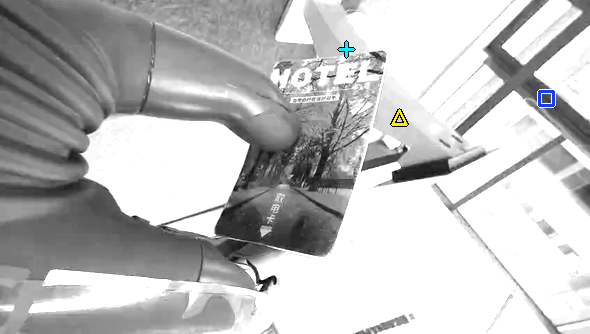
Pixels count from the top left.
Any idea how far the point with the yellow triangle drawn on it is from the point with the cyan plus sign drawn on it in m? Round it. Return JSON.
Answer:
{"estimate_m": 0.37}
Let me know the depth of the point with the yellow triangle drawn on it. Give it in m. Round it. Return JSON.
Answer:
{"estimate_m": 1.13}
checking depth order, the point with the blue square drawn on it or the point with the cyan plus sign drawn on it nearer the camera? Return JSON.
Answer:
{"estimate": "point with the cyan plus sign drawn on it"}
